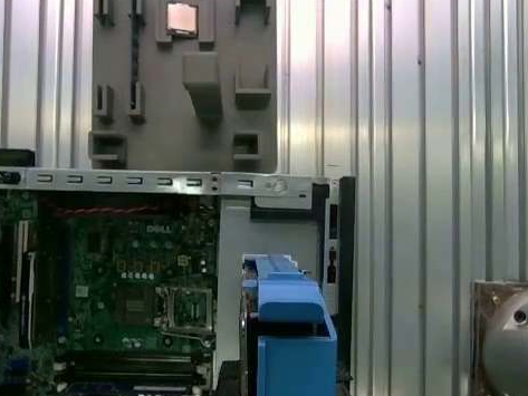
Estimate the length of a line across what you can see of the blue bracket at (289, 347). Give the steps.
Real size ~ 2.1 cm
Endpoints: (257, 350), (336, 343)
Apparent size = sqrt((336 - 257)**2 + (350 - 343)**2) = 79 px
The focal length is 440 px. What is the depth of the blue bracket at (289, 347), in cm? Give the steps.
Distance from the camera = focal length * real size / apparent size = 440 * 2.1 / 79 = 11.7 cm
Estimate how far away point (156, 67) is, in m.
0.498
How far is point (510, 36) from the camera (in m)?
0.525
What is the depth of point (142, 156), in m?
0.495
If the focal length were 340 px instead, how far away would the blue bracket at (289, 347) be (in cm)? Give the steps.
Distance from the camera = focal length * real size / apparent size = 340 * 2.1 / 79 = 9.0 cm
